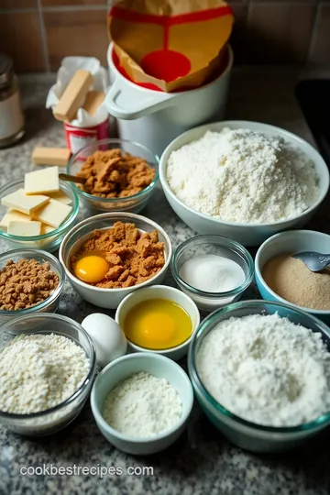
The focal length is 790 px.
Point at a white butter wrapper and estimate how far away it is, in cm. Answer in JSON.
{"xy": [96, 86], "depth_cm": 103.4}
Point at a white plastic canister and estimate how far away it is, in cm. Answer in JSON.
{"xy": [163, 107], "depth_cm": 92.2}
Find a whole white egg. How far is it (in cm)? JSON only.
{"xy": [105, 337], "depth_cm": 76.4}
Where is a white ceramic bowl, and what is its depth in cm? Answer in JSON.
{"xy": [86, 234], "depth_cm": 87.6}
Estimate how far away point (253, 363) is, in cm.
72.8
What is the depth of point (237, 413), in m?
0.71
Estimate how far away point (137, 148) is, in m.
0.97
